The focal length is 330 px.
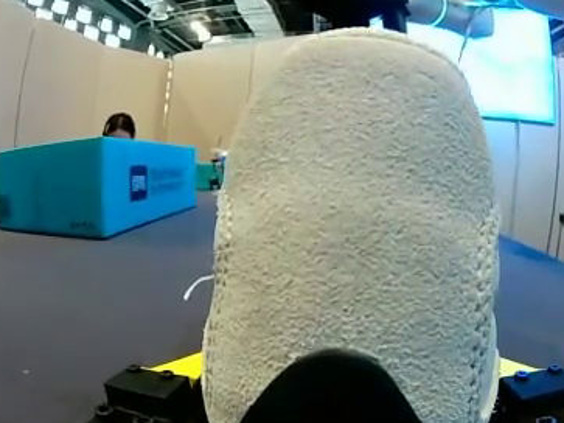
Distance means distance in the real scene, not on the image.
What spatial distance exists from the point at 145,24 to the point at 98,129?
419.1cm

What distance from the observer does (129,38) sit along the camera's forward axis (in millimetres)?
4953

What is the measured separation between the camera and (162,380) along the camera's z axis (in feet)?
0.241

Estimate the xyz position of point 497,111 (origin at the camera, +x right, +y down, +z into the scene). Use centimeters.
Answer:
(105.6, -52.8, 133.7)

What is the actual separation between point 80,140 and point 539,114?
1.766 meters

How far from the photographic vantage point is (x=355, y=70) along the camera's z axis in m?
0.058

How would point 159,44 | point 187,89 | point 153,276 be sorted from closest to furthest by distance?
point 153,276 < point 187,89 < point 159,44

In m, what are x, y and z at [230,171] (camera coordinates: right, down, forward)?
(-0.011, -0.008, 0.067)

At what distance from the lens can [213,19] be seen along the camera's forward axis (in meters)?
5.337

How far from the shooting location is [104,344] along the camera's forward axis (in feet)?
0.549

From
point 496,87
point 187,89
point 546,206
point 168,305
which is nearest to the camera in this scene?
point 168,305

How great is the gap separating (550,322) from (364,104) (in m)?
0.238

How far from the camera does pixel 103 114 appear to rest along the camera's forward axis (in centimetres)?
224.6

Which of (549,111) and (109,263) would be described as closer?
(109,263)

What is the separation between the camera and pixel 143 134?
2.641 m

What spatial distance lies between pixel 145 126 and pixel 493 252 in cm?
298.3

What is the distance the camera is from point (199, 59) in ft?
8.667

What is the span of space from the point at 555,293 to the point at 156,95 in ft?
10.087

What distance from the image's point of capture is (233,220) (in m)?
0.064

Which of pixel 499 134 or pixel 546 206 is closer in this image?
pixel 499 134

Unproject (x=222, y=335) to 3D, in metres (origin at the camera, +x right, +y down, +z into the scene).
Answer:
(-0.012, 0.024, 0.061)

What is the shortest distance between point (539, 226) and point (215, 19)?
6026 mm

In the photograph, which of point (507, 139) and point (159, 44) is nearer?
point (507, 139)
